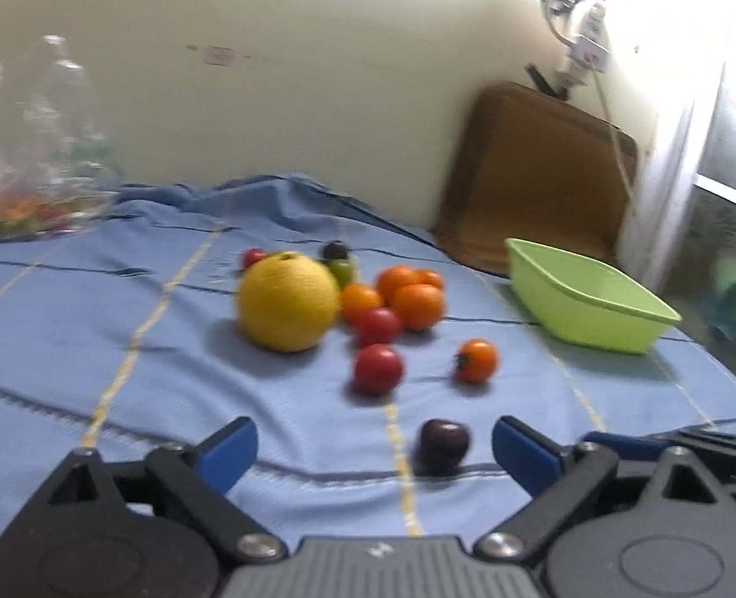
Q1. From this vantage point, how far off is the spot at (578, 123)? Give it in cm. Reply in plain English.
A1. The distance between the lens and the spot at (578, 123) is 56 cm.

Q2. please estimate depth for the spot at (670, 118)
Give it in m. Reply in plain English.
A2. The spot at (670, 118) is at a depth of 0.58 m.

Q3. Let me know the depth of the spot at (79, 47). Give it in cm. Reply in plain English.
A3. The distance between the lens and the spot at (79, 47) is 38 cm.

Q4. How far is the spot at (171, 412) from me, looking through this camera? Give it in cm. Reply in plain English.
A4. The spot at (171, 412) appears at a camera distance of 19 cm.

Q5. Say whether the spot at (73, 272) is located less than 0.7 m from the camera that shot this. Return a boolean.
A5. True

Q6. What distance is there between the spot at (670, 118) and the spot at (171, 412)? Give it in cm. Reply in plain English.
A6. Between the spot at (670, 118) and the spot at (171, 412), the distance is 89 cm.

